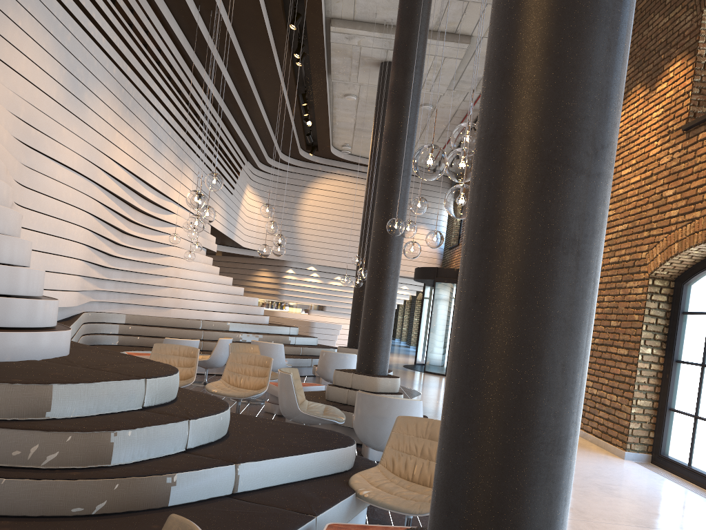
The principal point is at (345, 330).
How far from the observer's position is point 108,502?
2.69m

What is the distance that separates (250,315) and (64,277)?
6.04 meters

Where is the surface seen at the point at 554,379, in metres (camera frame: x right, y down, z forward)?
(0.53, 0.12, 1.54)

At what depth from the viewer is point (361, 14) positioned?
976 centimetres

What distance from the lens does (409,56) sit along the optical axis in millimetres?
6777

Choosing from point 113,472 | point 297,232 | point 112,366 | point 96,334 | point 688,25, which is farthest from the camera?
point 297,232

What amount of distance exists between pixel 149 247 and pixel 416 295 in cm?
1871

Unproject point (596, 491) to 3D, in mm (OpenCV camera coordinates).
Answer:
(2325, 1490, 5637)

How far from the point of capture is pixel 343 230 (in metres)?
19.3

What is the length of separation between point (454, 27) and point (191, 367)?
699 centimetres

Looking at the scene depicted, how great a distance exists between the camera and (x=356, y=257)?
9.94 metres

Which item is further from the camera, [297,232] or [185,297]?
[297,232]

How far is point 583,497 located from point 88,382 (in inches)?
169

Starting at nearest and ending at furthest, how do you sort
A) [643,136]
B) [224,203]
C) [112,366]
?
[112,366] < [643,136] < [224,203]

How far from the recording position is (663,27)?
7.60 metres

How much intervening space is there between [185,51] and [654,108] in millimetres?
7005

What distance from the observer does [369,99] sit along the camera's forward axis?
13606 millimetres

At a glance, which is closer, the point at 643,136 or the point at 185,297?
the point at 643,136

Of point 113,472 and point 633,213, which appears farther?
point 633,213

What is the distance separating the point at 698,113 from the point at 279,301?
14.7 metres

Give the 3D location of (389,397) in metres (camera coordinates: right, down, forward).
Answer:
(0.34, 0.53, 4.84)

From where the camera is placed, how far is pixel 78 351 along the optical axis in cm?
416

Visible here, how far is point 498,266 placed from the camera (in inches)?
61.4
